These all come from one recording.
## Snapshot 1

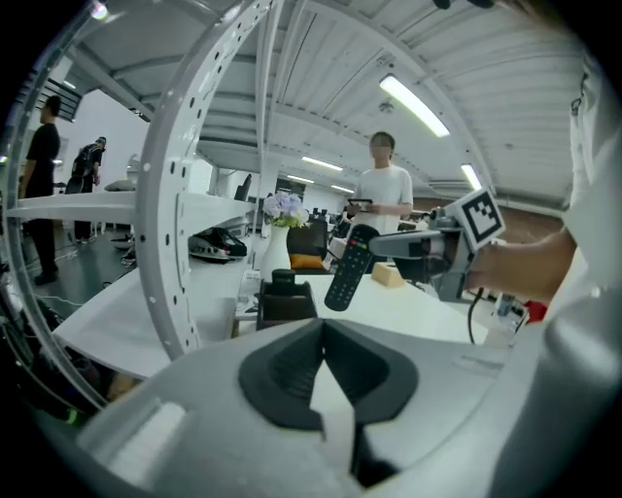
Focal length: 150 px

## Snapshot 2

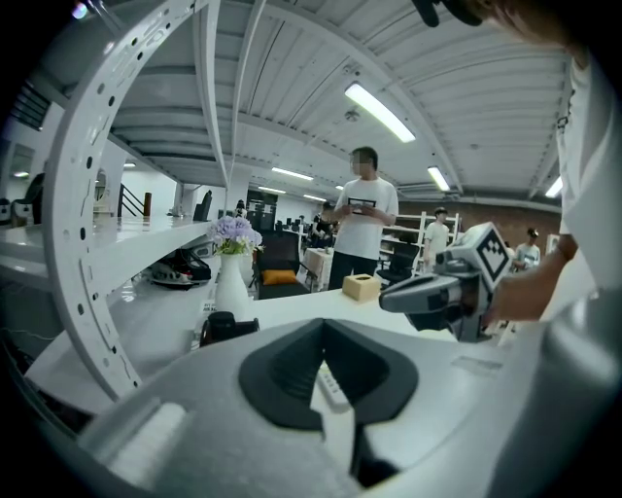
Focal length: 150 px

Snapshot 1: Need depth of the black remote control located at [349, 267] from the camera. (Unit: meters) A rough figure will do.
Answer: 0.2 m.
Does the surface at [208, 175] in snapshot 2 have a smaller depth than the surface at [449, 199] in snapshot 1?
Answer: Yes.
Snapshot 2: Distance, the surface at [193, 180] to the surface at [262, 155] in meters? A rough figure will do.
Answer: 2.8 m.
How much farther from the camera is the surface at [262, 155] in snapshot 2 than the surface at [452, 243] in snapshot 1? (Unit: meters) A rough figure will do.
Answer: 3.3 m.
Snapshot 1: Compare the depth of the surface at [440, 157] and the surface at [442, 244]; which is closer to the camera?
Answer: The surface at [442, 244].
